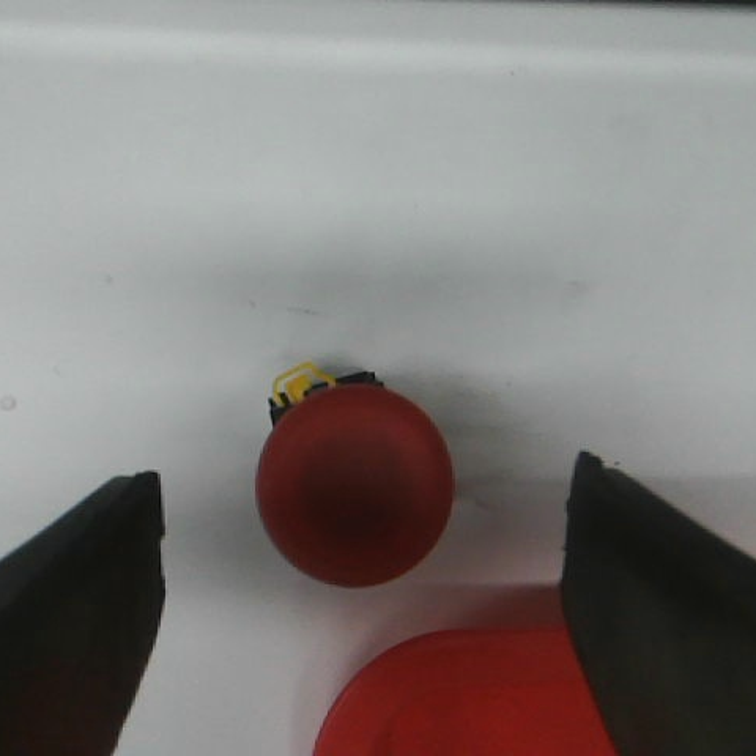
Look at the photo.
Q1. More than 50 mm wide: is that true of the red button @ column 356, row 471?
a) Yes
b) No
A1. b)

Q2. How far back from the lens is the red button @ column 356, row 471?
a) 68 mm
b) 31 mm
c) 14 mm
d) 150 mm
A2. d)

